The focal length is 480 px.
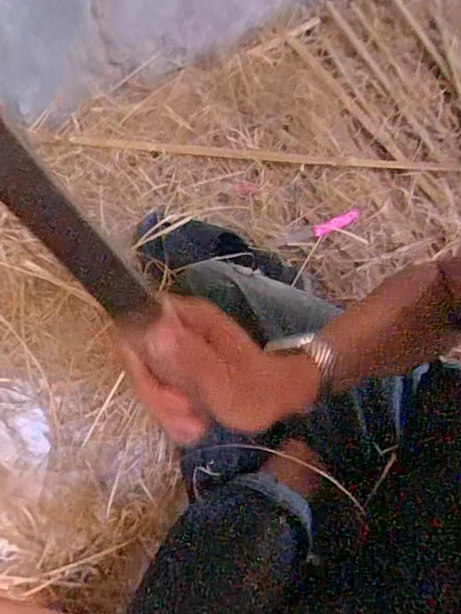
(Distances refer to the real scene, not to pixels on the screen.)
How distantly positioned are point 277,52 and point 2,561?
39.68 inches

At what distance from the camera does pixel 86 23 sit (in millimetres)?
801

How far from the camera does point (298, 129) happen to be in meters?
0.90

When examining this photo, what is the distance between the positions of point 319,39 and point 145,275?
26.78 inches

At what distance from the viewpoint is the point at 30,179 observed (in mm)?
214

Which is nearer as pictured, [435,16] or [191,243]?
[191,243]

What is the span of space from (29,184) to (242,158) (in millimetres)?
702

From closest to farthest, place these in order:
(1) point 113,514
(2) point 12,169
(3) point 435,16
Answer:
(2) point 12,169 → (1) point 113,514 → (3) point 435,16

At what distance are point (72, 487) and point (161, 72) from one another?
76.0 centimetres

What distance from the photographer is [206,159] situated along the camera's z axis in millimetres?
867

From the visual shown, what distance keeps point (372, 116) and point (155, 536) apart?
2.703ft

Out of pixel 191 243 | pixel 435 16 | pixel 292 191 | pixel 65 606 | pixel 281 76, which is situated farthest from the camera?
pixel 435 16

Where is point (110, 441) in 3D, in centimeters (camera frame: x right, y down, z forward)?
(-17.3, 19.5, 69.7)

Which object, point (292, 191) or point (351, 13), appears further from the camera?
point (351, 13)

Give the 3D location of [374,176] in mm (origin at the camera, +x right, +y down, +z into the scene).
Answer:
(259, -235, 866)

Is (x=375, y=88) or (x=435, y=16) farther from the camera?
(x=435, y=16)

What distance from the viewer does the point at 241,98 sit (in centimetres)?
91.6

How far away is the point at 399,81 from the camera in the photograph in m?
0.95

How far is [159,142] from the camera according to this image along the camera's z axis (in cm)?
88.3

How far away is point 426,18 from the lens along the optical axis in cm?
106.2

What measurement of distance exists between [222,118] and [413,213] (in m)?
0.39

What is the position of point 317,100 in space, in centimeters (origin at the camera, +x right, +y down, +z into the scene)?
(16.7, -39.6, 92.5)

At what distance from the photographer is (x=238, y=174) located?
2.846 ft
